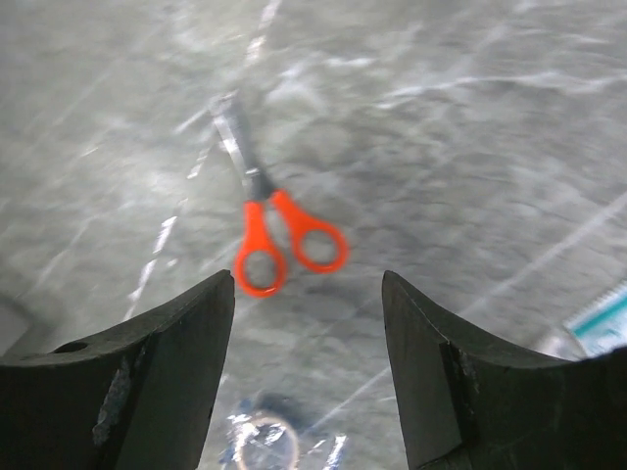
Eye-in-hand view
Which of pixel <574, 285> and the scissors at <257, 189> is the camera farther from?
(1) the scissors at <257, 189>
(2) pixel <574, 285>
(2)

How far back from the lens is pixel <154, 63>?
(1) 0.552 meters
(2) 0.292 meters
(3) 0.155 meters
(3)

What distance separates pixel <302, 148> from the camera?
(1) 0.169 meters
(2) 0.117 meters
(1)

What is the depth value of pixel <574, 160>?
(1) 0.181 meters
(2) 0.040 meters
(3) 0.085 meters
(1)

